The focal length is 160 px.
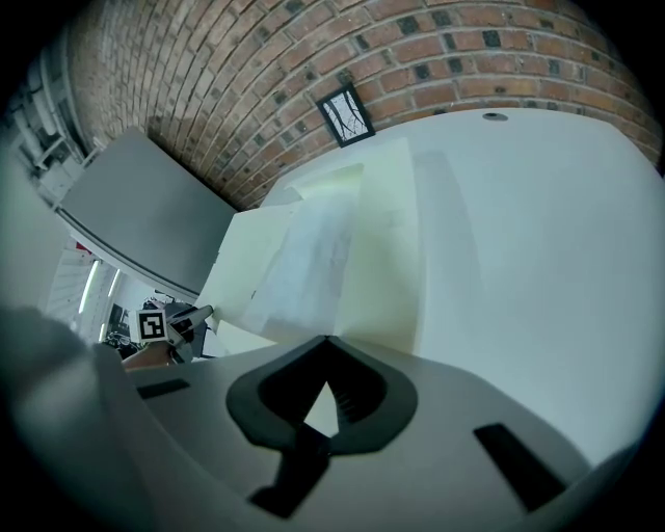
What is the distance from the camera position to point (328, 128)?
0.39m

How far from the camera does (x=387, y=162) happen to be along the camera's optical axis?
0.513 ft

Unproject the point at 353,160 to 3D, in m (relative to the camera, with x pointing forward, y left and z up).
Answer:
(0.200, -0.032, 0.145)

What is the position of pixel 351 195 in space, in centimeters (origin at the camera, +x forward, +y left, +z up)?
(24.7, -3.4, 11.0)

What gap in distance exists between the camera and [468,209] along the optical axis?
0.14 metres

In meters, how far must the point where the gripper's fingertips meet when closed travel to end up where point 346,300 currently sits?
0.04

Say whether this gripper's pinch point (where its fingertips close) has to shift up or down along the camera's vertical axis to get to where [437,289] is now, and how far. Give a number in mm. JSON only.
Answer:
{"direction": "up", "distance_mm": 27}

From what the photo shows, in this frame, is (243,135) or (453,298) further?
(243,135)

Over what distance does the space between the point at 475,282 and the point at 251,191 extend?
0.91m

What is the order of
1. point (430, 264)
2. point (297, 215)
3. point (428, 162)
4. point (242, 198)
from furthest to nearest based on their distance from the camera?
point (242, 198), point (297, 215), point (428, 162), point (430, 264)

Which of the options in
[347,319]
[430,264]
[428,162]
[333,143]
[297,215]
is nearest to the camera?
[347,319]

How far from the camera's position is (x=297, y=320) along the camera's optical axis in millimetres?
188

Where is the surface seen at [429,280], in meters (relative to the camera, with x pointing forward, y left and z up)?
(0.141, -0.098, -0.017)

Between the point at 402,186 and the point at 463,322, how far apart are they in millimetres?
136

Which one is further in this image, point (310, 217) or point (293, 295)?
point (310, 217)

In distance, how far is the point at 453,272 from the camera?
130 millimetres

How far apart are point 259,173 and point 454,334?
799mm

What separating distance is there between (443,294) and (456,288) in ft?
0.05

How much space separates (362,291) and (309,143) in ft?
1.78

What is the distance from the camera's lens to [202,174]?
65.4cm

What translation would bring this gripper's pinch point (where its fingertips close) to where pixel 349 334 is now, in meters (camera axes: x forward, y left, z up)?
(0.010, -0.021, -0.003)

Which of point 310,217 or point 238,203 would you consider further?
point 238,203

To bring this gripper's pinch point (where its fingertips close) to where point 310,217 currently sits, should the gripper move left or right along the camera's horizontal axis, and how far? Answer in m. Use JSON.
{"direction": "left", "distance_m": 0.031}

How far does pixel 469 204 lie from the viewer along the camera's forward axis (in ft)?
0.48

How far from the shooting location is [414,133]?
0.27 meters

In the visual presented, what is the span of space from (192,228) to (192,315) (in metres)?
0.54

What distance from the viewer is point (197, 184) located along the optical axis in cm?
60.9
